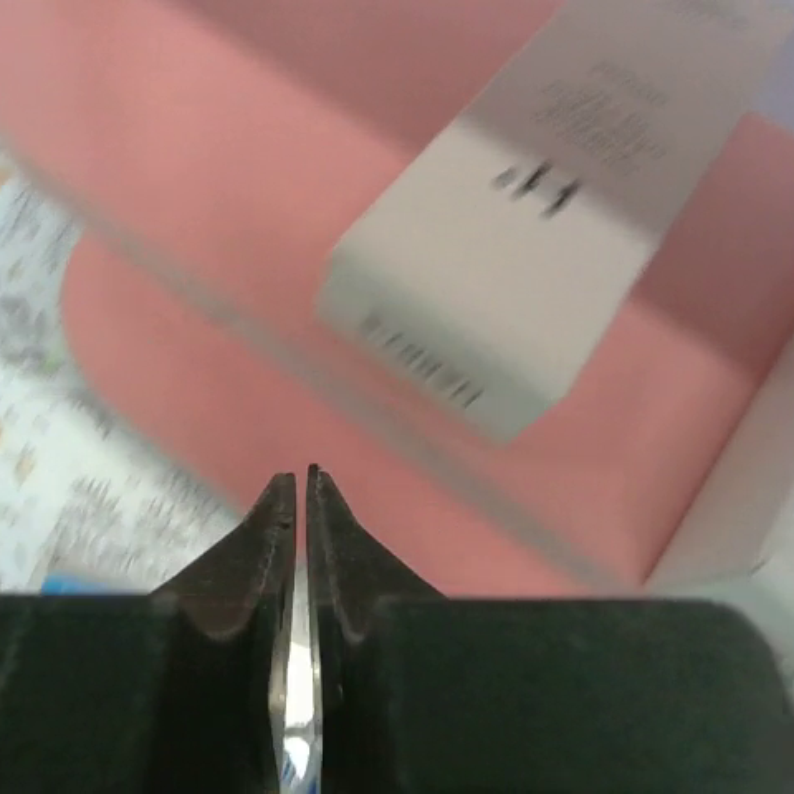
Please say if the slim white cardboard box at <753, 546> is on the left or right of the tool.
The answer is right.

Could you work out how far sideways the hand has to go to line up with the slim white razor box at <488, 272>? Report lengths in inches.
From here, 1.5 inches to the right.

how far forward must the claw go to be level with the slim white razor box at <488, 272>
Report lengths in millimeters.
26 millimeters ahead.

